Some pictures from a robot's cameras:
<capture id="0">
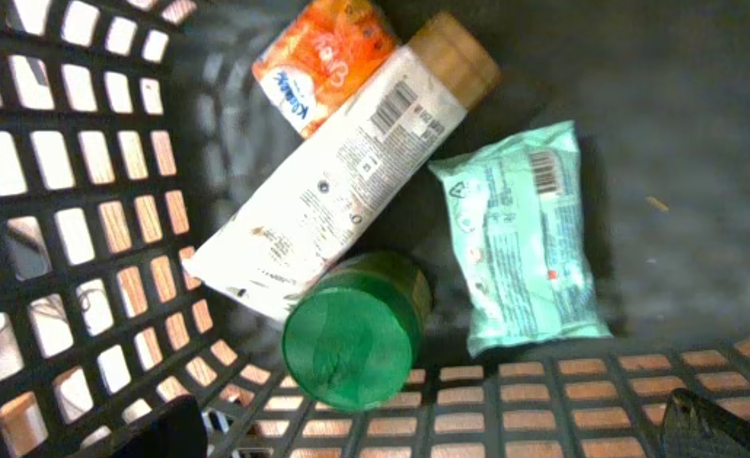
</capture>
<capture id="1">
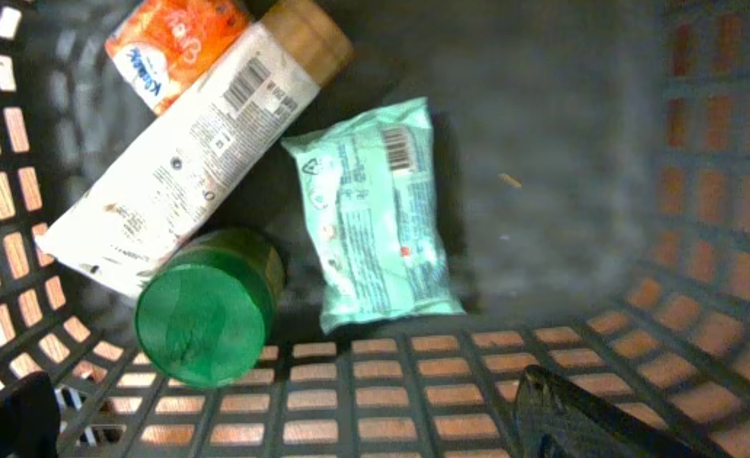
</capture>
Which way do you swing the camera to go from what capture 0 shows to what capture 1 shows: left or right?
right
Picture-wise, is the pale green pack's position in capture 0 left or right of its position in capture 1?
right
